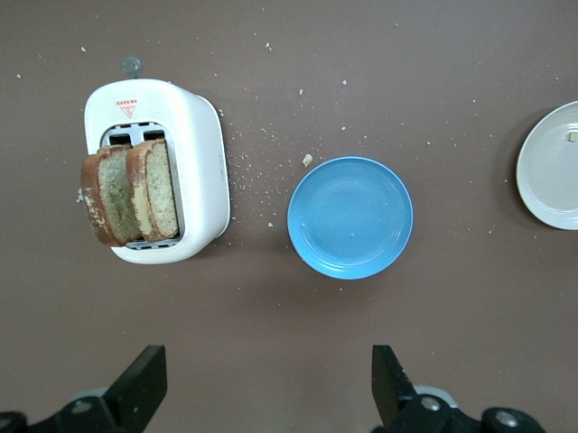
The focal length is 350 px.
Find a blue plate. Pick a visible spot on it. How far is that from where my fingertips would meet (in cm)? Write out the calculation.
Where the fingertips would meet: pixel (270, 352), depth: about 16.4 cm
Blue plate: pixel (349, 216), depth: about 57.1 cm
Ahead = object depth - fingertip depth = 57.1 - 16.4 = 40.7 cm
Right of the fingertips: about 10.4 cm
Down from the fingertips: about -6.8 cm
Straight-line distance = sqrt(ahead^2 + right^2 + down^2) = sqrt(40.7^2 + 10.4^2 + (-6.8)^2) = 42.6 cm
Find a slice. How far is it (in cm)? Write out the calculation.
Pixel: (147, 158)
Edges: (144, 142), (158, 240)
Size in pixels = sqrt((158 - 144)^2 + (240 - 142)^2) = 99 px
Actual size: about 10.2 cm
Depth = focal length * actual size / size in pixels = 350 * 10.2 / 99 = 36.1 cm
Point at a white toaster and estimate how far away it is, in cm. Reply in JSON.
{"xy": [139, 110], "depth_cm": 39.7}
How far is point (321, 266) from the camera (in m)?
0.58
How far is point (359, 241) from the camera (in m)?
0.58
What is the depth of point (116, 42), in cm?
53.6
